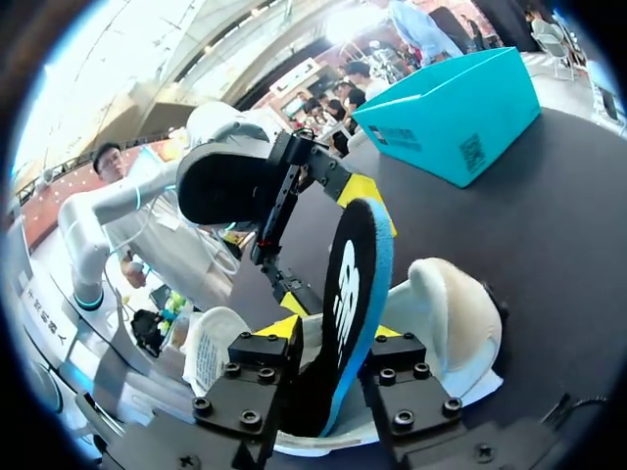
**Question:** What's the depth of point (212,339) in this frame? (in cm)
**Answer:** 9.6 centimeters

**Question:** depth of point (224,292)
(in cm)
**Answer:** 91.1 centimeters

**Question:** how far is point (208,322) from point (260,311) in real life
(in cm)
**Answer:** 33.7 centimeters

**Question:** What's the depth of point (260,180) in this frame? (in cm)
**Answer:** 16.6 centimeters

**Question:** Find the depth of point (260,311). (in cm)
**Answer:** 40.8 centimeters

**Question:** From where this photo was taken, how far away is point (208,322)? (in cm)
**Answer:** 9.8 centimeters

